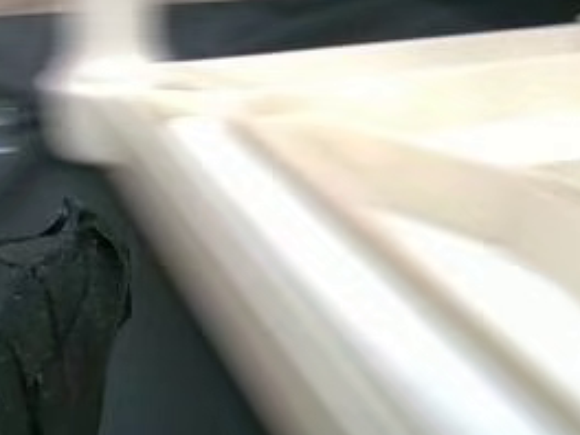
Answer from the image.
- Estimate depth: pixel (394, 282).
- The image puts pixel (394, 282) at a depth of 24 centimetres.
- Pixel (154, 187) is how far from the camera?
- The camera sees pixel (154, 187) at a depth of 34 centimetres.
- What's the z-distance of pixel (341, 370) from the camera?
- Pixel (341, 370) sits 21 centimetres from the camera.
- From the camera, how far is pixel (370, 363)?
- Pixel (370, 363) has a depth from the camera of 21 centimetres.
- Measure how far pixel (442, 82) and pixel (394, 282) are from each other.
- The distance from pixel (442, 82) to pixel (394, 282) is 22 centimetres.
- How far is it from pixel (332, 359) over to pixel (154, 187)?
- Straight-line distance, pixel (332, 359) to pixel (154, 187): 14 centimetres.
- Is pixel (266, 159) further away from the camera than pixel (442, 82)? Return a boolean.
- false
